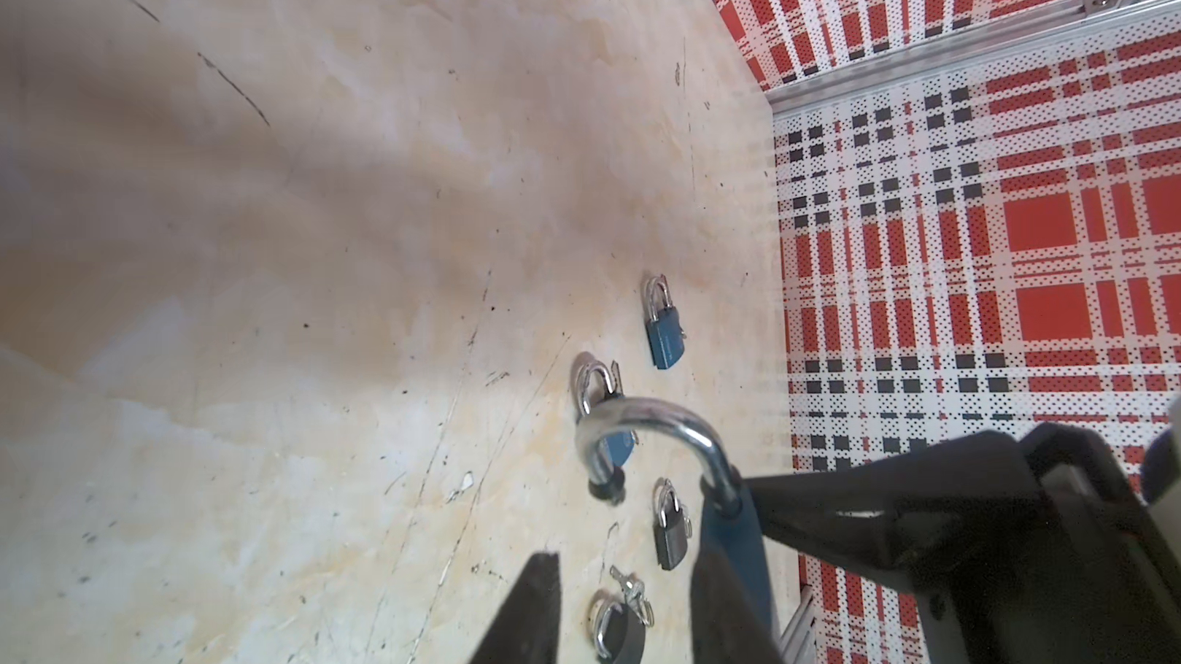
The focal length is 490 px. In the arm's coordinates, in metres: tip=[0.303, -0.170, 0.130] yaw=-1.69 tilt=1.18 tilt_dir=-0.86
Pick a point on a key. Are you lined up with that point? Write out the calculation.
Key: at (629, 588)
Spot straight below the gripper: (288, 535)
Gap right in the picture ≈ 0.214 m
Gap up in the picture ≈ -0.057 m
Picture right, in the arm's axes = (cos(yaw), sin(yaw)) = (cos(-1.69), sin(-1.69)) = (-0.119, -0.993)
Picture up, in the arm's axes = (-sin(yaw), cos(yaw)) = (0.993, -0.119)
Move = gap right · picture right + gap up · picture up = 0.214 · (-0.119, -0.993) + (-0.057) · (0.993, -0.119) = (-0.082, -0.206) m
New position = tip + move = (0.303, -0.170) + (-0.082, -0.206) = (0.221, -0.376) m
Length of the move = √((-0.082)² + (-0.206)²) = 0.222 m
Lined up (within 0.02 m)? 0.222 ≥ 0.02, so no
